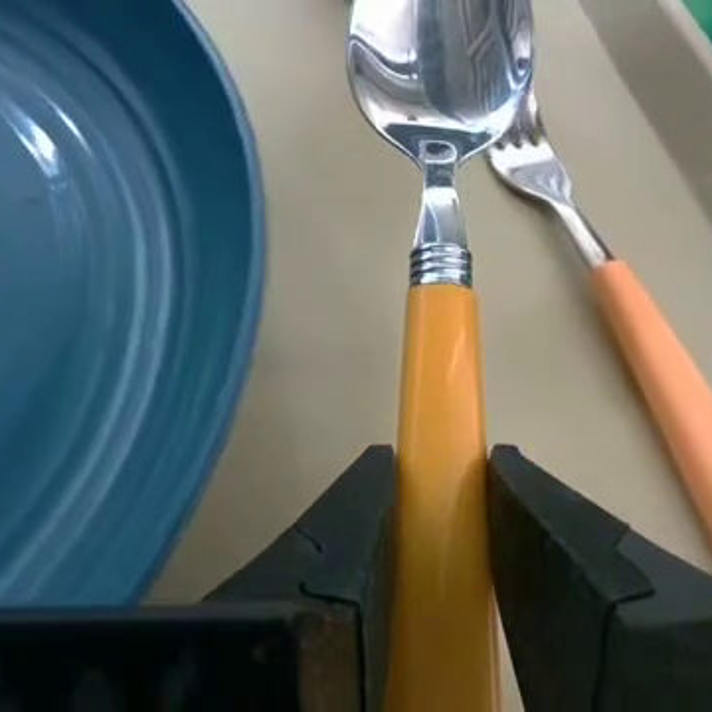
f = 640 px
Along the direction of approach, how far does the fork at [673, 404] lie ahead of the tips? 51 millimetres.
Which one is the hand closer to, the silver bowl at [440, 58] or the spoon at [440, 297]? The spoon.
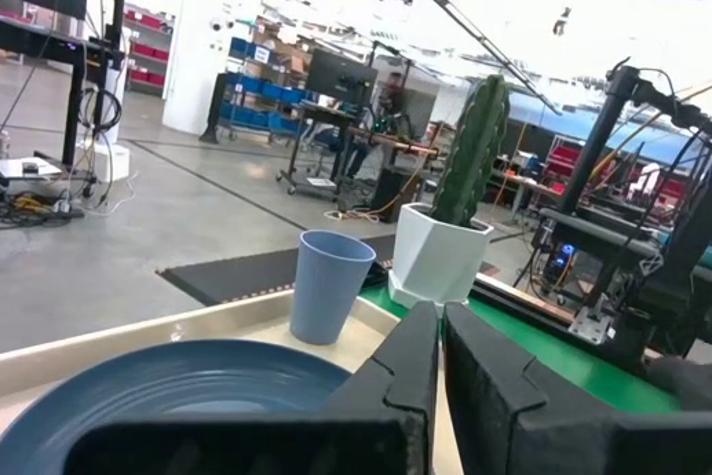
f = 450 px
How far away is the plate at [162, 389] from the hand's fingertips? 301 millimetres.
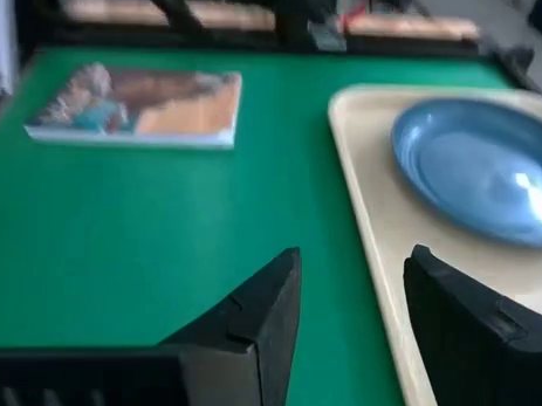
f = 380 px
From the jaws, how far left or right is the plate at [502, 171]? Right 201 millimetres.
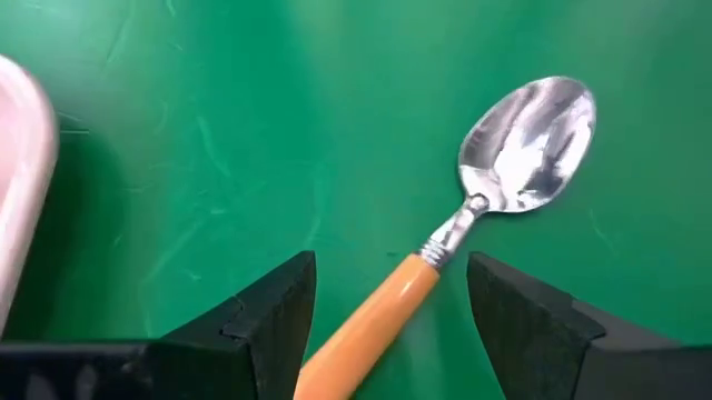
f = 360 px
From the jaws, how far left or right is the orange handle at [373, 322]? Left 6 millimetres.
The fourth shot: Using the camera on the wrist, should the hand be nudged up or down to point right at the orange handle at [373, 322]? Down.
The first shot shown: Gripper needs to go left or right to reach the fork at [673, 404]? Right.
